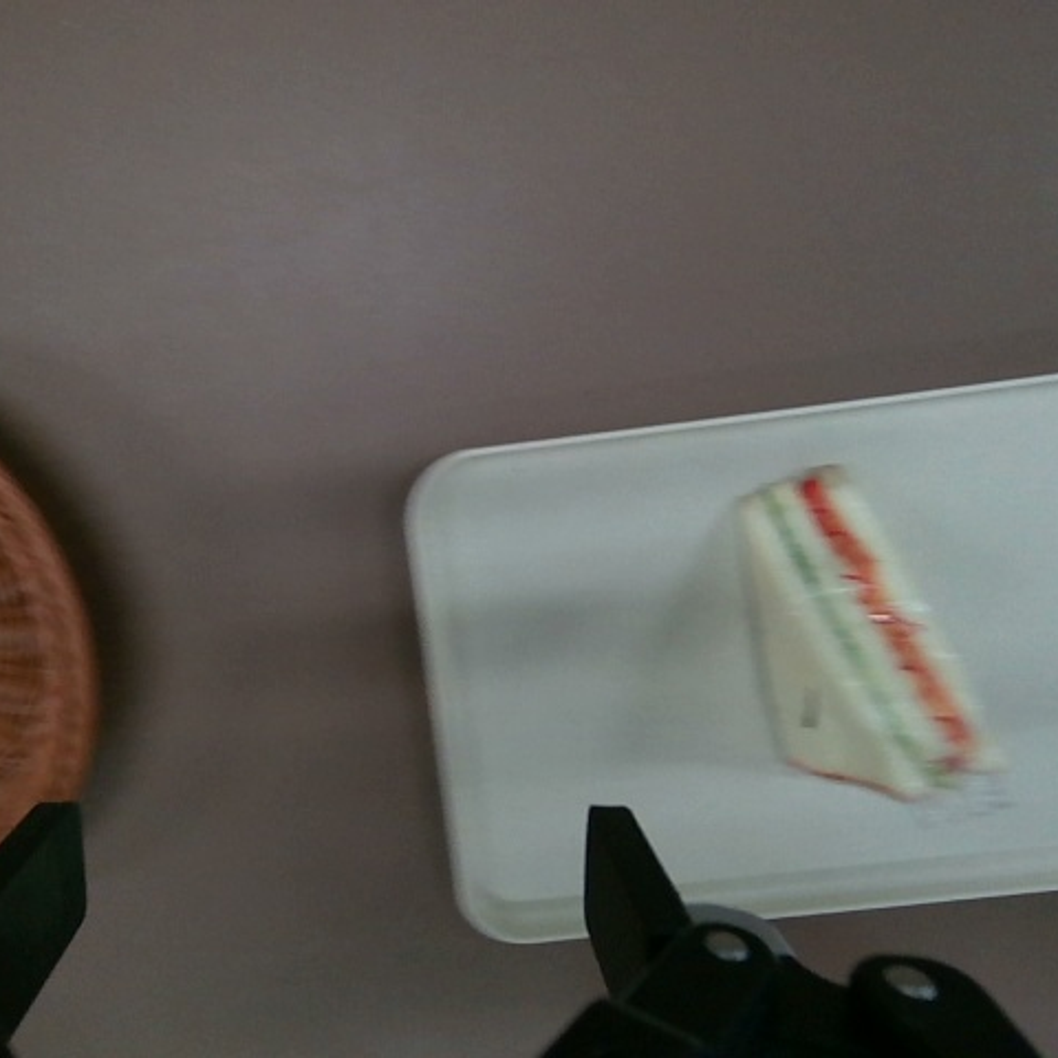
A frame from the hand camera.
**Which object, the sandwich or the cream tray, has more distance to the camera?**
cream tray

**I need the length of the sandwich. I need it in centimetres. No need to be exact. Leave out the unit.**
15

